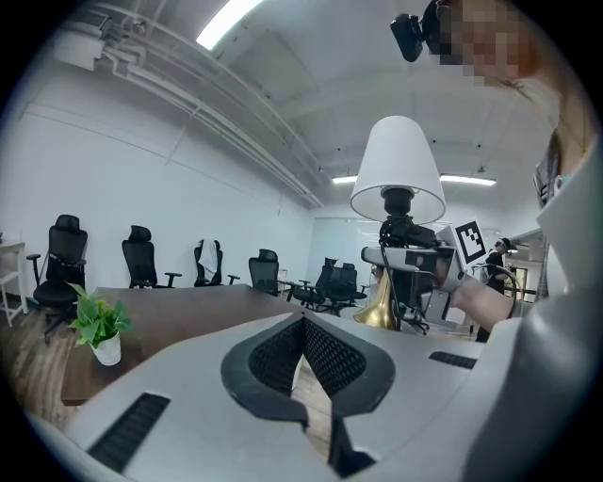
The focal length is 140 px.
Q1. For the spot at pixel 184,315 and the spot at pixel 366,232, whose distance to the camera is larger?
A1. the spot at pixel 366,232

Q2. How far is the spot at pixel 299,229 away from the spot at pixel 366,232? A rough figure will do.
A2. about 1.9 m

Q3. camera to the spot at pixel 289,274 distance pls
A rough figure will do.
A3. about 3.8 m

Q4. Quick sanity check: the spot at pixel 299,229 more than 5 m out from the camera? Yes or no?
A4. no

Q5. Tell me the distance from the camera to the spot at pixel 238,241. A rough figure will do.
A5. about 2.5 m

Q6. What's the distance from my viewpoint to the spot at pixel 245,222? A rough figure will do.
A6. about 2.6 m

